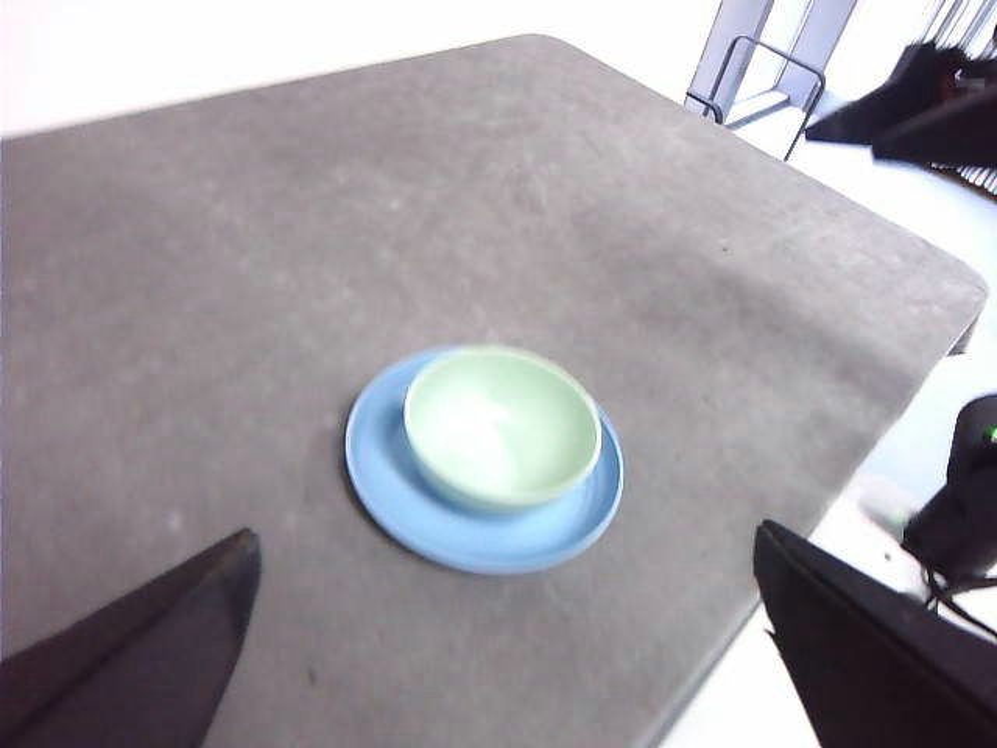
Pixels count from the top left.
Query: If I wanted my jaws lined up with the blue plate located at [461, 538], how far would I slide sideways (millimetres)? Return JSON. Count left as positive.
Result: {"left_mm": 33}
Query: If I wanted my jaws lined up with the green bowl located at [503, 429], how far would I slide sideways (millimetres)? Return JSON. Count left as positive.
Result: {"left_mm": 6}
Query: How far must you still advance to be level with the green bowl (millimetres)? Return JSON.
Result: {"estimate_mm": 393}
